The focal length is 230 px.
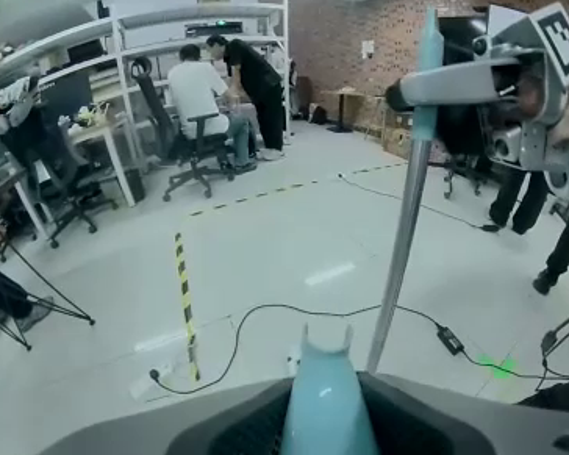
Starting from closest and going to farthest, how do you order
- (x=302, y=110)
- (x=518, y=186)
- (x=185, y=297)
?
1. (x=185, y=297)
2. (x=518, y=186)
3. (x=302, y=110)

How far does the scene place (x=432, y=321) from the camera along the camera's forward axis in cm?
81.7

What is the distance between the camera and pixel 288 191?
6.482 feet

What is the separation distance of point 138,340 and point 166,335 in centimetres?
13.3

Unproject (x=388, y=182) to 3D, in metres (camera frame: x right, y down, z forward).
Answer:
(0.967, -0.450, 2.083)

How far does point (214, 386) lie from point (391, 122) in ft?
12.91

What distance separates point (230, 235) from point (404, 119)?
333.8 centimetres

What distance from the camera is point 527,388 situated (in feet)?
1.54

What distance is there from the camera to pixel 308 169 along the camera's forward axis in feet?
7.98

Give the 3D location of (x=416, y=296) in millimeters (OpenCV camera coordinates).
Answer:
(606, 310, 940)

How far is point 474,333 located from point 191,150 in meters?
2.23

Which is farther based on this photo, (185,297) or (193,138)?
(193,138)

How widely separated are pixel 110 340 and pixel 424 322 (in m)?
1.37

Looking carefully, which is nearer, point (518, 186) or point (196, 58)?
point (518, 186)

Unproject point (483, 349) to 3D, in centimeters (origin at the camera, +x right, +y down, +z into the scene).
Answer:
(79.7, 47.9, 65.9)

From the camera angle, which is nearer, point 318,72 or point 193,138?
point 193,138

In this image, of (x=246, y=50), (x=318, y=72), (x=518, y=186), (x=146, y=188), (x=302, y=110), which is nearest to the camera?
(x=518, y=186)

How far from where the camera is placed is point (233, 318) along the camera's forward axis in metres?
0.94

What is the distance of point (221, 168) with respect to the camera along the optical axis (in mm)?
2386

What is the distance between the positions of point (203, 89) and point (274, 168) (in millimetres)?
1020

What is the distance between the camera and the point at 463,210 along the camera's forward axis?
1602 millimetres

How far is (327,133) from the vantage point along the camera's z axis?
13.337 ft

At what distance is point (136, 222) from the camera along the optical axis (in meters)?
1.75
